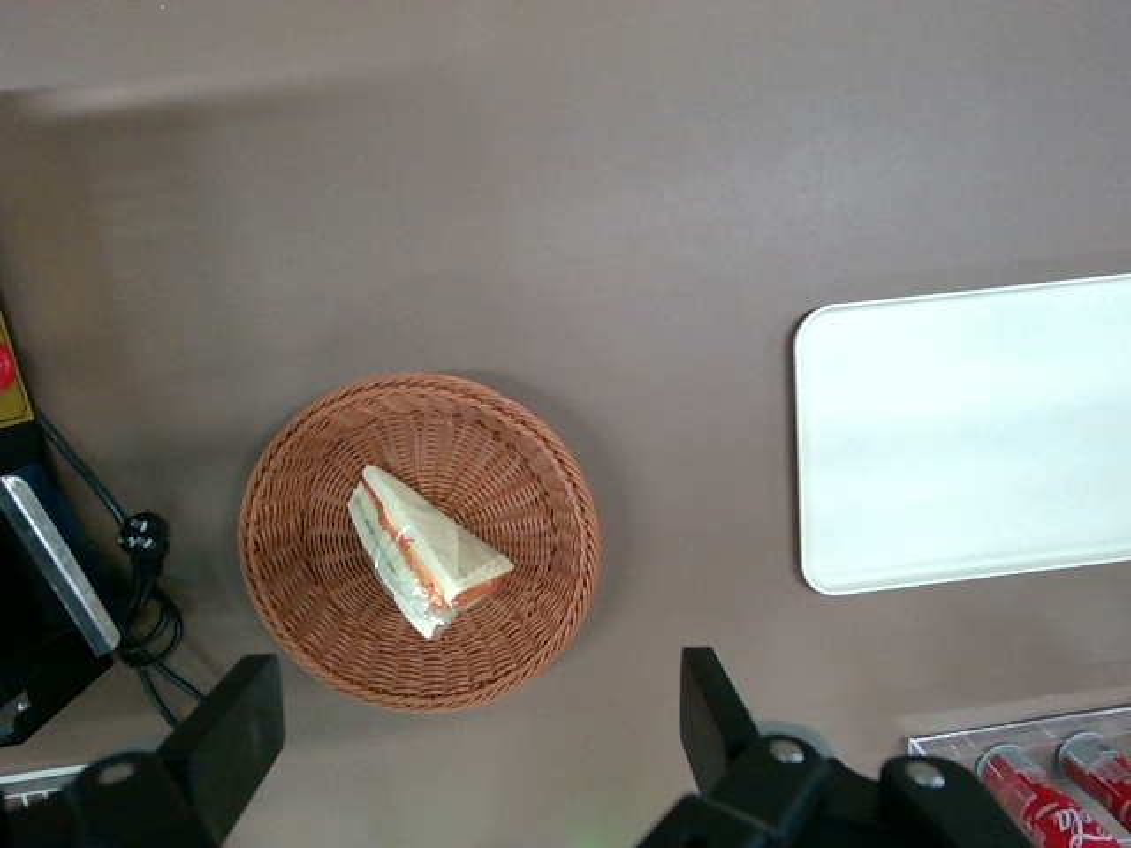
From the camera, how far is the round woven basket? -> 58.0 cm
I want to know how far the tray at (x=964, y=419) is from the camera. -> 60.8 cm
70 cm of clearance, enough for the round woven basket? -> Yes
